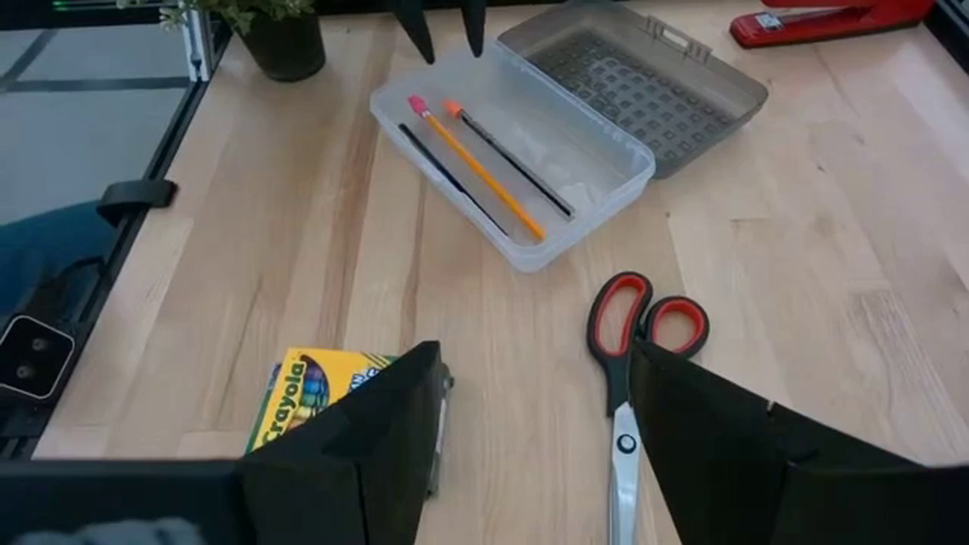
**Suppose the orange pencil at (418, 105) is moved to where the red-handled scissors at (641, 327) now sits. Which way does it go in the image, left or right?**
right

**To correct an aim that landed on the red-handled scissors at (641, 327) when the orange pencil at (418, 105) was the target, which way in the image should it move, left or right?**
left

